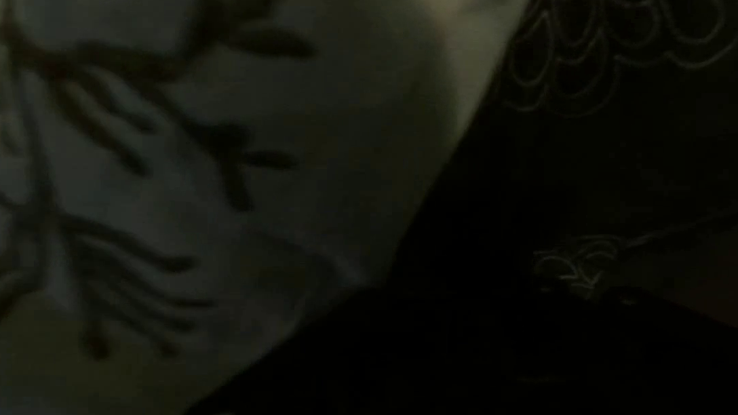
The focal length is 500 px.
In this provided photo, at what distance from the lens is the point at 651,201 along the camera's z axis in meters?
0.125

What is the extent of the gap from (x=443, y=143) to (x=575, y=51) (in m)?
0.037

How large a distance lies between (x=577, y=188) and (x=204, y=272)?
9.4 centimetres

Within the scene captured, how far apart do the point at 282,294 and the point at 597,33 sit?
9.7 cm

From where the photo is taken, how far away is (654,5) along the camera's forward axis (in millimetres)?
109

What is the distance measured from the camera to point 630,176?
0.123m

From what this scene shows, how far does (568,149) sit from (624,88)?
0.019m

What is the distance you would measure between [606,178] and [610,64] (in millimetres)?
28

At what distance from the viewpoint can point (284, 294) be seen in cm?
12.3

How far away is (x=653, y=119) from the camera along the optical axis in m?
0.117

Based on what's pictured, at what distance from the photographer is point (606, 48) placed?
0.114 meters

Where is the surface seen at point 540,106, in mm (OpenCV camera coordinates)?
(41, -24, 119)

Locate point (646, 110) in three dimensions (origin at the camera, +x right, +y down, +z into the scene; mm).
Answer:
(66, -23, 117)

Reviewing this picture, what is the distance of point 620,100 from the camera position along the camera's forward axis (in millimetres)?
117

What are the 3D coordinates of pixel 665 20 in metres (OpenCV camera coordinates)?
(0.066, -0.042, 0.110)

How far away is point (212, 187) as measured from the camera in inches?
4.56

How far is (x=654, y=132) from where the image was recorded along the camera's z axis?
11.8 cm

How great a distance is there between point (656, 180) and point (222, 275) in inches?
4.33
